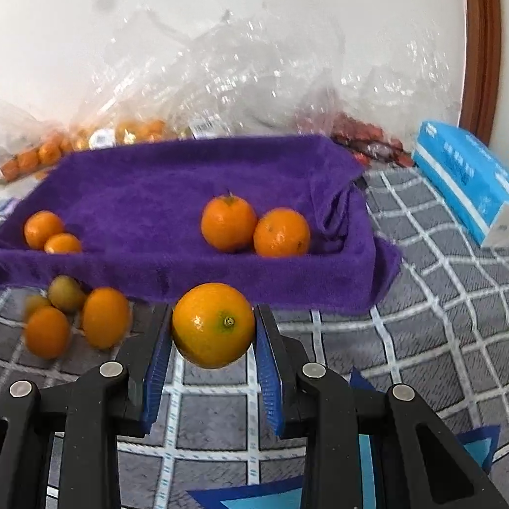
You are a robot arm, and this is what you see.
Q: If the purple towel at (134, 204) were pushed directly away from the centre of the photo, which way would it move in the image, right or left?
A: left
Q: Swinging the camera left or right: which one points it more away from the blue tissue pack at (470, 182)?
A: left
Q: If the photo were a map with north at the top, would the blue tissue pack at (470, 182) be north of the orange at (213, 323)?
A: yes
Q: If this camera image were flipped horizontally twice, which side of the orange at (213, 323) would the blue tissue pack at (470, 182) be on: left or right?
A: right
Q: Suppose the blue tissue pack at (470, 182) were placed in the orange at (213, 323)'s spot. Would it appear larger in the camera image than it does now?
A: yes
